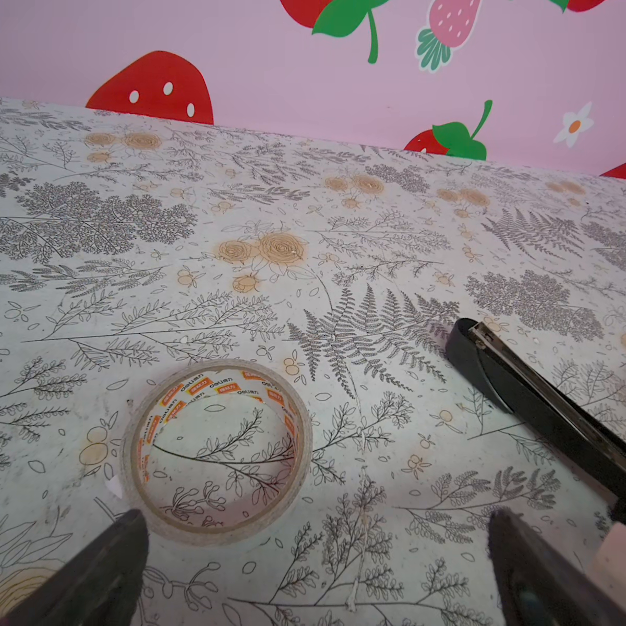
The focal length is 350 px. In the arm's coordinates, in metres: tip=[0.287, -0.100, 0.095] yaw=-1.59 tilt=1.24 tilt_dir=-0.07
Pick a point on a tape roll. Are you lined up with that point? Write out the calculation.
Tape roll: pixel (225, 531)
Where the gripper would land, going straight down: (285, 595)
Gap right in the image ≈ -0.029 m
Gap up in the image ≈ 0.016 m
Image right, in the arm's axes = (cos(yaw), sin(yaw)) = (cos(-1.59), sin(-1.59)) = (-0.019, -1.000)
Image up, in the arm's axes = (-sin(yaw), cos(yaw)) = (1.000, -0.019)
Move = gap right · image right + gap up · image up = -0.029 · (-0.019, -1.000) + 0.016 · (1.000, -0.019) = (0.017, 0.029) m
New position = tip + move = (0.287, -0.100) + (0.017, 0.029) = (0.304, -0.071) m
Distance to move = √(0.017² + 0.029²) = 0.034 m
Lined up (within 0.02 m)? 0.034 ≥ 0.02, so no
